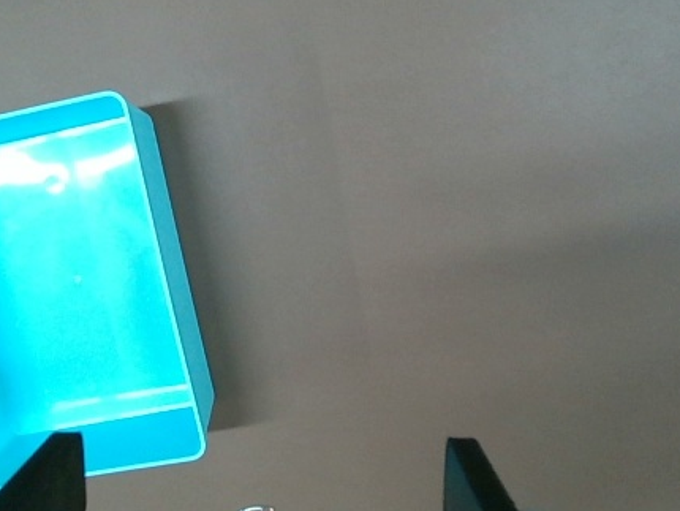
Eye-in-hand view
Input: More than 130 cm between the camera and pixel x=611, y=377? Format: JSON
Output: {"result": false}
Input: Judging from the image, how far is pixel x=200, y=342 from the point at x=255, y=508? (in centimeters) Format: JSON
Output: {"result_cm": 19.4}
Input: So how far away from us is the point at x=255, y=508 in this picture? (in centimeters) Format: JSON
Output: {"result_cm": 65.4}
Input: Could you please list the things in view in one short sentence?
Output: There is a blue tray, two dark gripper fingers, a small shiny object at the bottom edge and a brownish-grey surface.
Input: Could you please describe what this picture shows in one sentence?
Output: A bright blue open plastic tray sits at the left on a plain brownish-grey surface, with two dark gripper fingers at the bottom edge.
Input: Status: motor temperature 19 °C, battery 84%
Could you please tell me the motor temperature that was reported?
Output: It is 19 °C.
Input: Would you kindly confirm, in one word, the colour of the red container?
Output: Blue
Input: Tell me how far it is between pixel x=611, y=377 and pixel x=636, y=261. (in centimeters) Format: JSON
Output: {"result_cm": 12.0}
